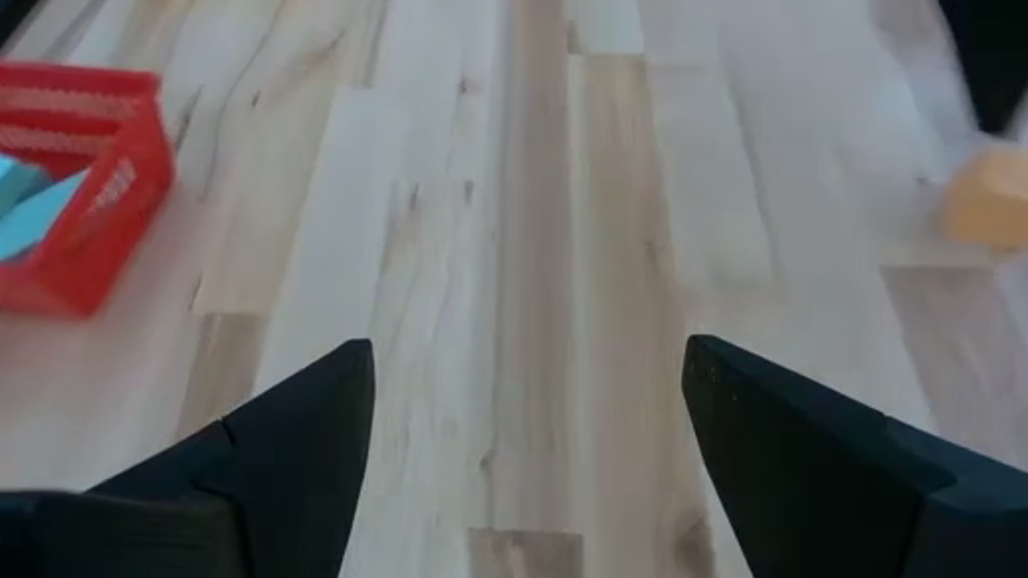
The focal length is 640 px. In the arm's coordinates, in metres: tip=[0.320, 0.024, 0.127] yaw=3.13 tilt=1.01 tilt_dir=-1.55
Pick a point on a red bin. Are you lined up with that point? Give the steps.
Red bin: pixel (70, 117)
Spot straight below the gripper: (523, 561)
Offset right in the image ~ -0.214 m
Offset up in the image ~ 0.196 m
Image right, in the arm's axes = (cos(yaw), sin(yaw)) = (cos(3.13), sin(3.13)) = (-1.000, 0.012)
Image up, in the arm's axes = (-sin(yaw), cos(yaw)) = (-0.012, -1.000)
Move = offset right * image right + offset up * image up = -0.214 * (-1.000, 0.012) + 0.196 * (-0.012, -1.000) = (0.212, -0.199) m
Goal = tip + move = (0.320, 0.024) + (0.212, -0.199) = (0.532, -0.175) m
Distance to move = sqrt(0.212**2 + (-0.199)**2) = 0.291 m
Lined up (within 0.02 m)? 0.291 >= 0.02, so no
